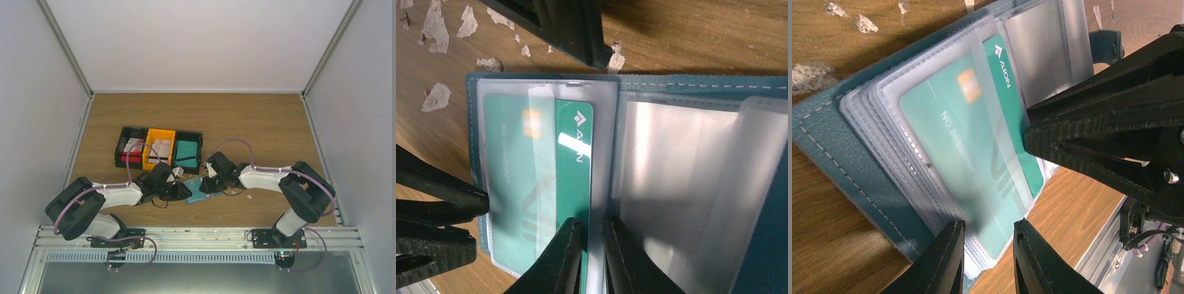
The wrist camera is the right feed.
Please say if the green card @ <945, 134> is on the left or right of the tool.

Left

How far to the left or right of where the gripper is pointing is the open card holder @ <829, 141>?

4.3cm left

